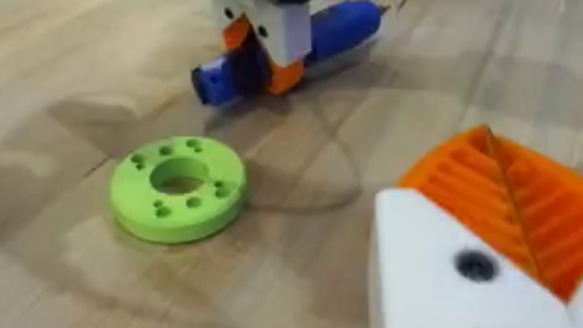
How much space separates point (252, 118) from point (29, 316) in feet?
0.71

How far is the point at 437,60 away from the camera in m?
0.56

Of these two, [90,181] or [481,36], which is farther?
[481,36]

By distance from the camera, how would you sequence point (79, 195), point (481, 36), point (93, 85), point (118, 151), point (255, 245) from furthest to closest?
1. point (481, 36)
2. point (93, 85)
3. point (118, 151)
4. point (79, 195)
5. point (255, 245)

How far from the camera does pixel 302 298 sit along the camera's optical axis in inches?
13.47

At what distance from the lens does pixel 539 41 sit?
59.6 cm

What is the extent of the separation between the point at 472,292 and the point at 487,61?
49.9 cm

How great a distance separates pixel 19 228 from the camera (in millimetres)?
385

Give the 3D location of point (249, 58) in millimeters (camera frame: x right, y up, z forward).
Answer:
(-33, 84, 458)

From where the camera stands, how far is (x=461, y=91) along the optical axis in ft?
1.69

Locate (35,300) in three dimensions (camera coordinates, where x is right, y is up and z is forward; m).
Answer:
(-0.142, -0.076, 0.344)

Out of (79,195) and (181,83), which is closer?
(79,195)

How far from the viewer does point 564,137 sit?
0.47 meters

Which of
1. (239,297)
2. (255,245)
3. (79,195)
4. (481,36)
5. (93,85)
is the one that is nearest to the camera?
(239,297)

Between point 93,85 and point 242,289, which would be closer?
point 242,289

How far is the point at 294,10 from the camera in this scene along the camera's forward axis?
420 mm

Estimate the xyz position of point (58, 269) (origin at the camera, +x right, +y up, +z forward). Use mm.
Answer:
(-136, -61, 360)

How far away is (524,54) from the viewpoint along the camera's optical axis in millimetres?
574

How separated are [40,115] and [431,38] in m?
0.38

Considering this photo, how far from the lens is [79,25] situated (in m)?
0.59

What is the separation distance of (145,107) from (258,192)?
14.1 cm

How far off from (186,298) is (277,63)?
0.645ft

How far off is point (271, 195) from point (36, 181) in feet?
0.53
